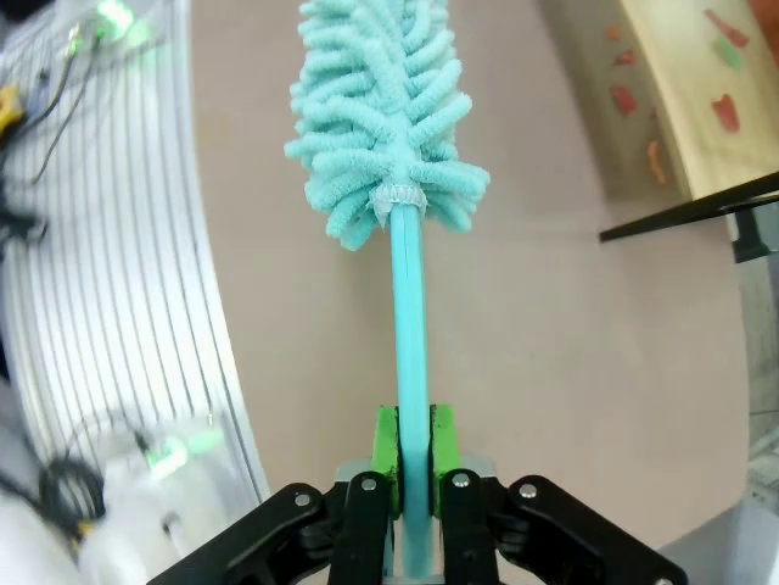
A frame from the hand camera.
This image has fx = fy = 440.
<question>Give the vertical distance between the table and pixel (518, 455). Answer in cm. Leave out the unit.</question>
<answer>0.0</answer>
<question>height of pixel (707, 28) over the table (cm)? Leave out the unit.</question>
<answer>16.2</answer>
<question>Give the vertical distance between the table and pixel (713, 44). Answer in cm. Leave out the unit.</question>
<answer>16.2</answer>
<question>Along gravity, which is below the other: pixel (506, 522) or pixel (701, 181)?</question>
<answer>pixel (701, 181)</answer>
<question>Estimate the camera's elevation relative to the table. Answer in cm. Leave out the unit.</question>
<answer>42.1</answer>
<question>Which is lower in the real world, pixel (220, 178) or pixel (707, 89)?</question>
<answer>pixel (220, 178)</answer>
